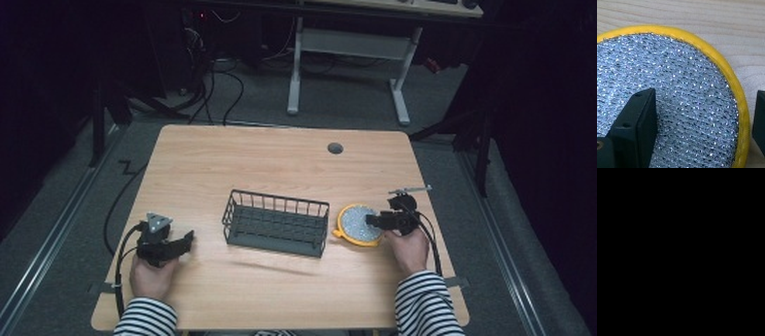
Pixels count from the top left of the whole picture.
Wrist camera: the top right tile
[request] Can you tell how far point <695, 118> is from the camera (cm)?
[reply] 10.3 cm
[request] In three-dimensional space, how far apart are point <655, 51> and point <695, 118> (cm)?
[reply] 4.3 cm
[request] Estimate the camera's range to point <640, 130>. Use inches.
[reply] 2.8 in
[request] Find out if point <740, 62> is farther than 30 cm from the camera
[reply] no
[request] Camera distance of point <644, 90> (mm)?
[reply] 111 mm
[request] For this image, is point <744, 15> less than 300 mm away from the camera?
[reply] yes
